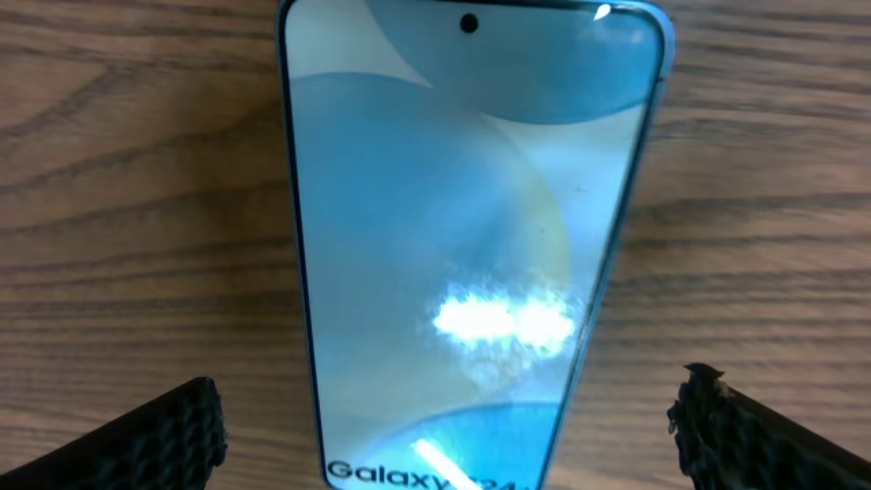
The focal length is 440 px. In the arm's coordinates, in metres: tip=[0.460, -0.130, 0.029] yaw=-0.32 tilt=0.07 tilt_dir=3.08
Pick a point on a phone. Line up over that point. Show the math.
Phone: at (470, 106)
Spot straight below the gripper: (439, 331)
Gap right in the picture ≈ 0.006 m
Gap up in the picture ≈ 0.058 m
Picture right, in the arm's axes = (cos(yaw), sin(yaw)) = (cos(-0.32), sin(-0.32)) = (0.949, -0.315)
Picture up, in the arm's axes = (-sin(yaw), cos(yaw)) = (0.315, 0.949)
Move = gap right * picture right + gap up * picture up = 0.006 * (0.949, -0.315) + 0.058 * (0.315, 0.949) = (0.024, 0.053) m
Target = tip + move = (0.460, -0.130) + (0.024, 0.053) = (0.484, -0.077) m
Length of the move = sqrt(0.024^2 + 0.053^2) = 0.058 m
Already lined up (within 0.02 m)? 0.058 >= 0.02, so no
